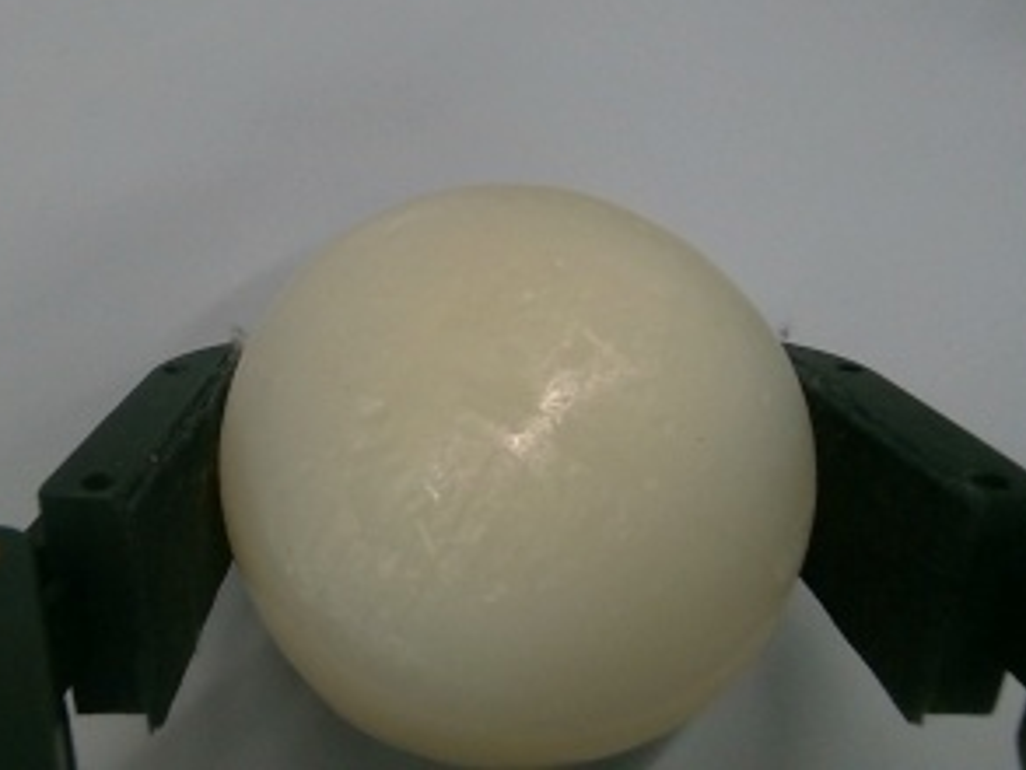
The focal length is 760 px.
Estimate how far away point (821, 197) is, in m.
0.14
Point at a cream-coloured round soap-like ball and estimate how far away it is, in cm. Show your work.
Position in the image: (516, 446)
Opposite edges: (222, 476), (814, 476)
Span in the image = 814 − 222 = 592 px
Real span ≈ 5.9 cm
Depth = focal length × real span / span in the image = 760 × 5.9 / 592 = 7.6 cm
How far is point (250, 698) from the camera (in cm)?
9.9
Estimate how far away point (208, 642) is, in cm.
10.0
